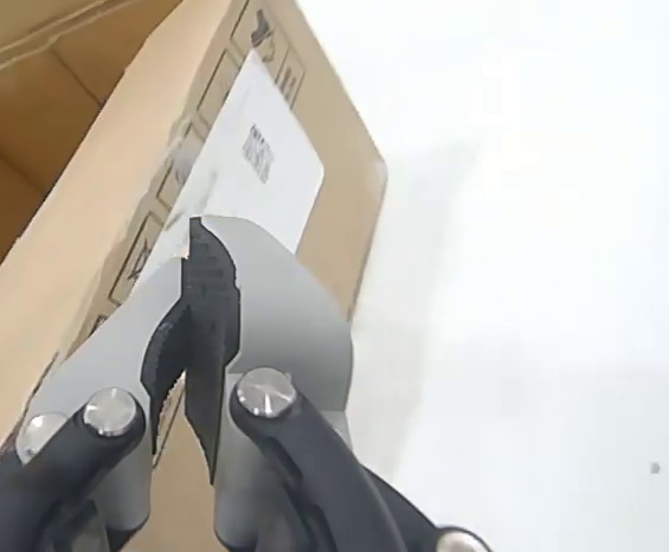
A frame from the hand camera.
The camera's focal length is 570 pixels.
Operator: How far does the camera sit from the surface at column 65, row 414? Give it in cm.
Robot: 7.7 cm
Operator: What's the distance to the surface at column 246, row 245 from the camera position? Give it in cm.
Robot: 11.0 cm
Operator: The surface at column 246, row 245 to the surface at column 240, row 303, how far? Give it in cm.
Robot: 1.7 cm
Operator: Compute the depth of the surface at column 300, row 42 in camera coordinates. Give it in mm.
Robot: 239 mm
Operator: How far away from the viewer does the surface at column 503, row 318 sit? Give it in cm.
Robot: 27.9 cm
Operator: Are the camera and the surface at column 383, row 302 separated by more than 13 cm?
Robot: Yes
